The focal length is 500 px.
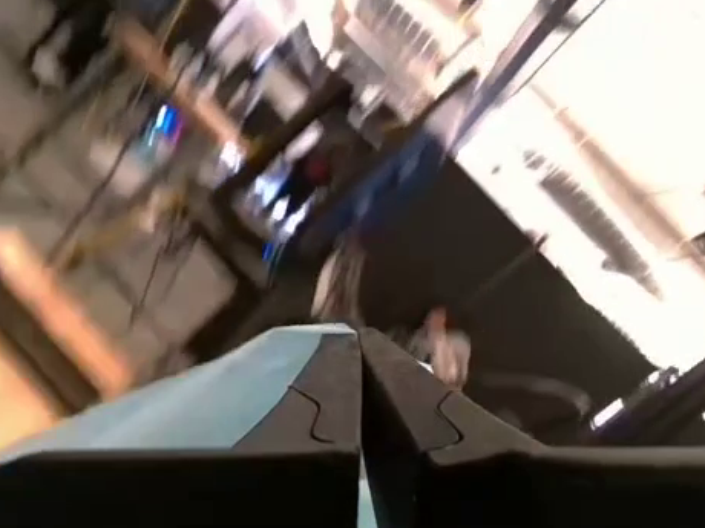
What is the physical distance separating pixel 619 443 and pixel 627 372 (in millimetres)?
2051

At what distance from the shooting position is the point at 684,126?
303.6 cm

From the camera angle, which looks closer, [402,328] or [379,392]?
[379,392]

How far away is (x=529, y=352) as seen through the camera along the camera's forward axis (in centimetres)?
233.0

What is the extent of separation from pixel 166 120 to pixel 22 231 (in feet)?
2.932

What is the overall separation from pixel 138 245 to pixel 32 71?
70.23 inches

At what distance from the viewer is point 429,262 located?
92.53 inches

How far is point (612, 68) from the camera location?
3147 mm

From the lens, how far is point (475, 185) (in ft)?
7.680

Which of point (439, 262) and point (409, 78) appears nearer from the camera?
point (439, 262)

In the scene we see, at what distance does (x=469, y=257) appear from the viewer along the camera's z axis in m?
2.344

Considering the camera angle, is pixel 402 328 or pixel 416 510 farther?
pixel 402 328

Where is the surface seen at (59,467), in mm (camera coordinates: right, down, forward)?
(-21, 14, 33)

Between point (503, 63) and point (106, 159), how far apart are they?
2.106 meters

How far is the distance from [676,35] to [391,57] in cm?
213.6

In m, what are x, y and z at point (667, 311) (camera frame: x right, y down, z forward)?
(2.262, 0.343, 3.728)

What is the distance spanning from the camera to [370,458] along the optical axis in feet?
0.286

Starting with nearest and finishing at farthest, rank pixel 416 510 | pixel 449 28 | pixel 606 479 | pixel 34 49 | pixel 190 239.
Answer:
pixel 606 479 < pixel 416 510 < pixel 190 239 < pixel 34 49 < pixel 449 28

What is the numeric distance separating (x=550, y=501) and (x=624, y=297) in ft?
13.794

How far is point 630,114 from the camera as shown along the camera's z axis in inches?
130.78

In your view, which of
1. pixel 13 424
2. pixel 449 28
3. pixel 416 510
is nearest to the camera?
pixel 416 510

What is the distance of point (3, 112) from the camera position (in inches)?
117.00

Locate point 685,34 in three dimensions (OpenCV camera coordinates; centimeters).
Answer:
(165.9, -114.9, 259.5)
